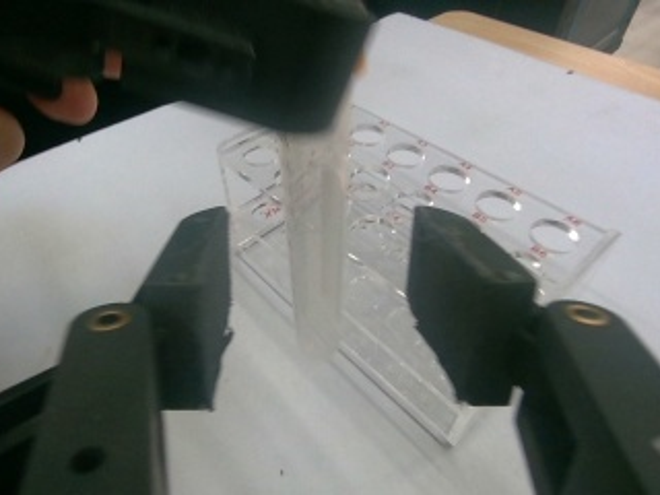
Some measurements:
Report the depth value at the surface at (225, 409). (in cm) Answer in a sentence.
Relative to the camera, the surface at (225, 409) sits at a depth of 19.9 centimetres.
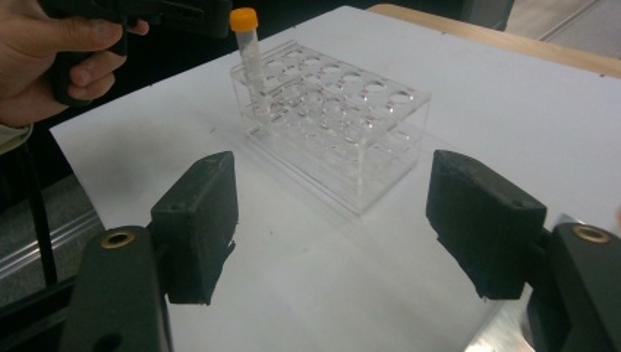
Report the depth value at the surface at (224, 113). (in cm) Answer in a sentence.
Relative to the camera, the surface at (224, 113) sits at a depth of 36.6 centimetres.
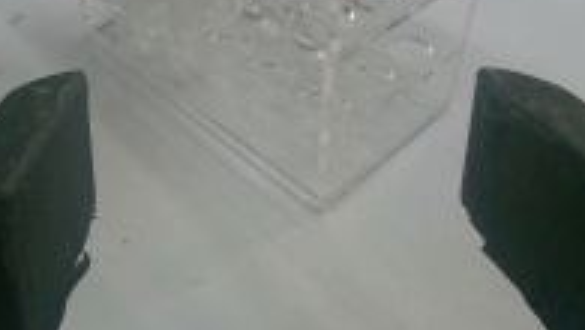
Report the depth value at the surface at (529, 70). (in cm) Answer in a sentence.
Relative to the camera, the surface at (529, 70) sits at a depth of 29.7 centimetres.
